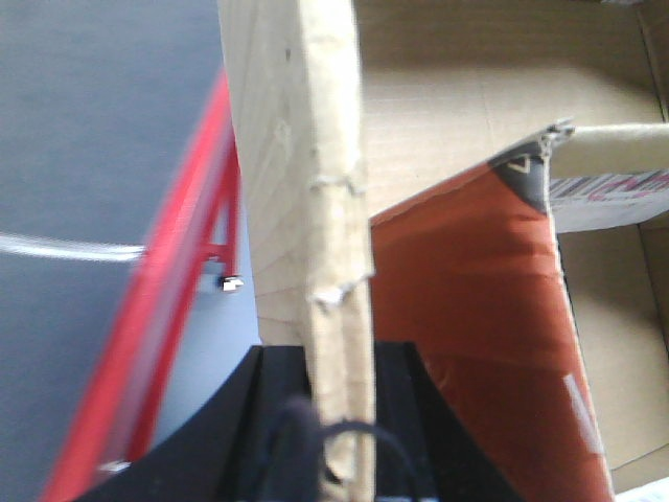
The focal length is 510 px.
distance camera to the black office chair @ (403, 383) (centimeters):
No black office chair visible.
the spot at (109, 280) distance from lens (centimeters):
58.5
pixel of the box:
(282, 157)
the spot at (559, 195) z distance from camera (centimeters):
21.7
